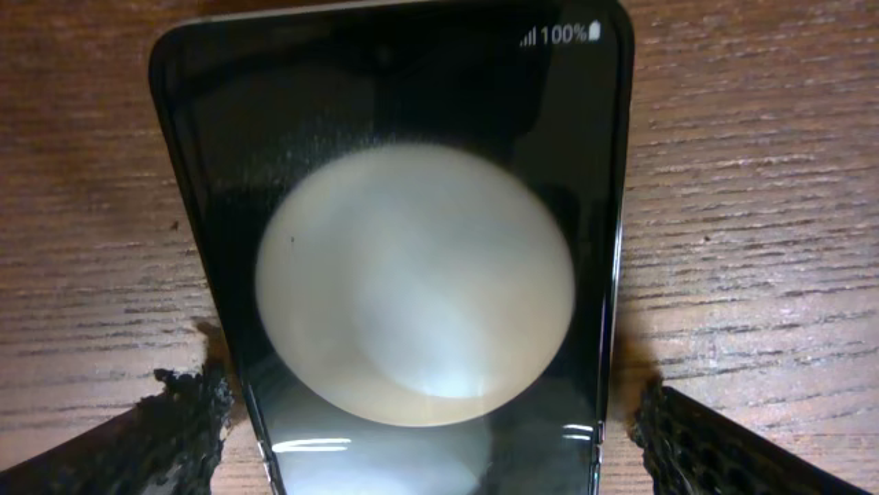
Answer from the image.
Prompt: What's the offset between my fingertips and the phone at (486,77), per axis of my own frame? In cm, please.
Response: 0.8 centimetres to the right, 6.6 centimetres up and 0.2 centimetres forward.

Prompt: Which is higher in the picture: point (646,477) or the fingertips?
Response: The fingertips.

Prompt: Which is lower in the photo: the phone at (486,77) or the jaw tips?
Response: The jaw tips.

